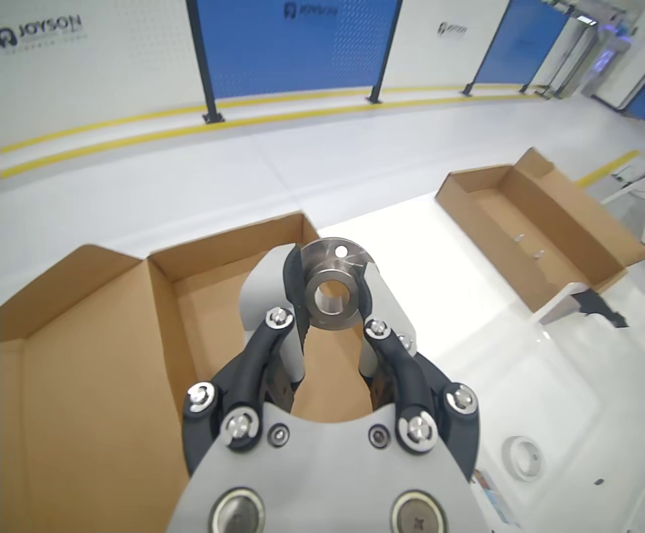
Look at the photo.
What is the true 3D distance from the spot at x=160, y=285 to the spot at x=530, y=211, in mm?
The distance is about 736 mm.

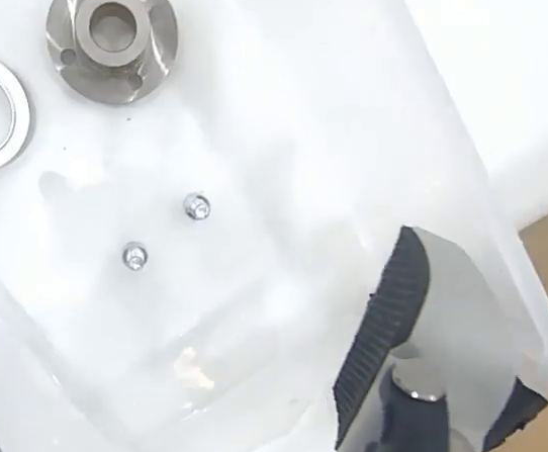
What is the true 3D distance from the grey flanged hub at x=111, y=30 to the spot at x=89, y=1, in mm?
The distance is about 16 mm.

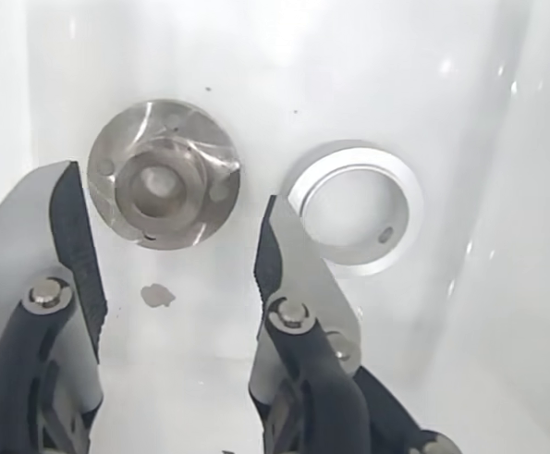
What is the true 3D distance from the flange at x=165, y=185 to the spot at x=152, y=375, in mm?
The distance is about 94 mm.

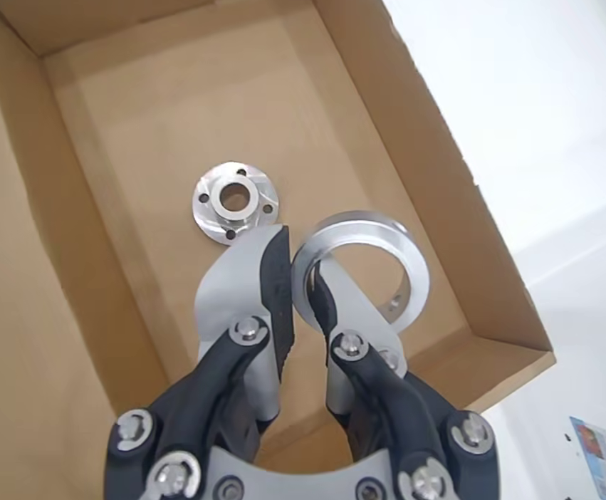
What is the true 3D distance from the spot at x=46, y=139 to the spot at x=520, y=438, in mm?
The distance is about 378 mm.

